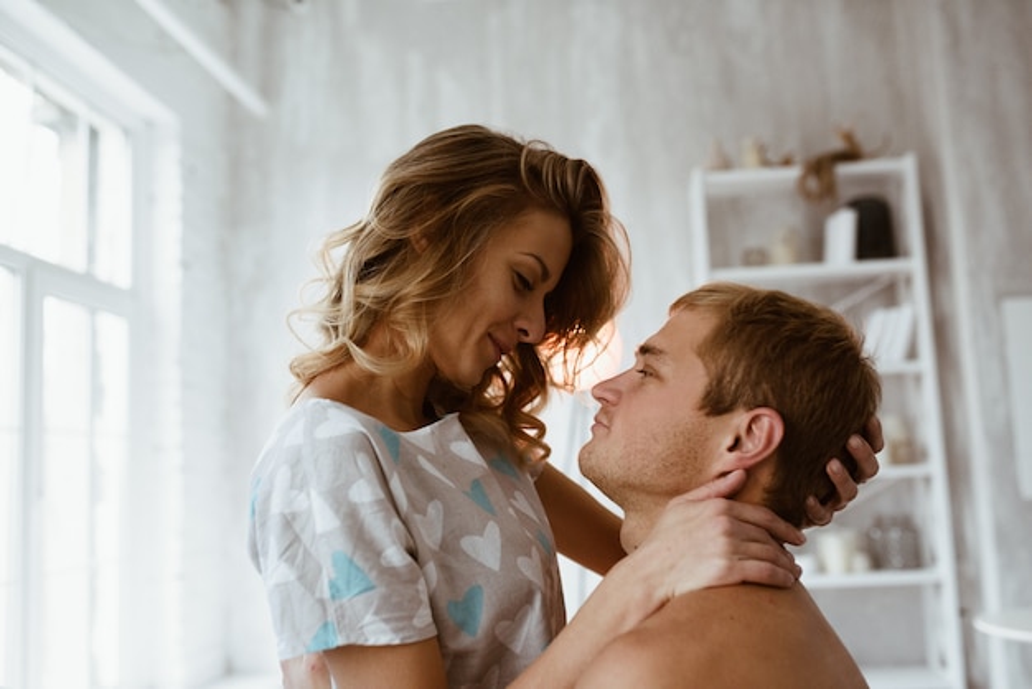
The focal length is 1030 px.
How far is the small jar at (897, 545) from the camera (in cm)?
412.9
